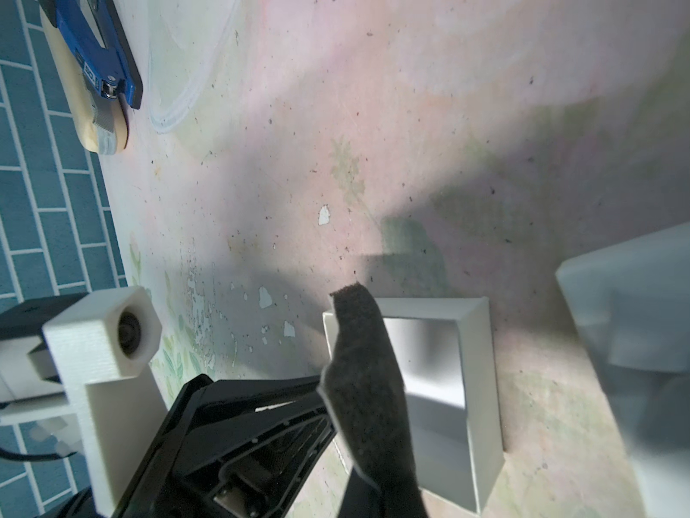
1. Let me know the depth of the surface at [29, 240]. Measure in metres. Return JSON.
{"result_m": 0.544}
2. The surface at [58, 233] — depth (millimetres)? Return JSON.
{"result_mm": 566}
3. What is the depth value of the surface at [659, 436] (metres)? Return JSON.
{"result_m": 0.070}
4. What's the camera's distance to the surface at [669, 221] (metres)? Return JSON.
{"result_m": 0.078}
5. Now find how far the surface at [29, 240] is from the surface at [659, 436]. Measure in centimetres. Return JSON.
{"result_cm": 77.4}
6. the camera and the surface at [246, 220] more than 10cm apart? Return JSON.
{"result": true}
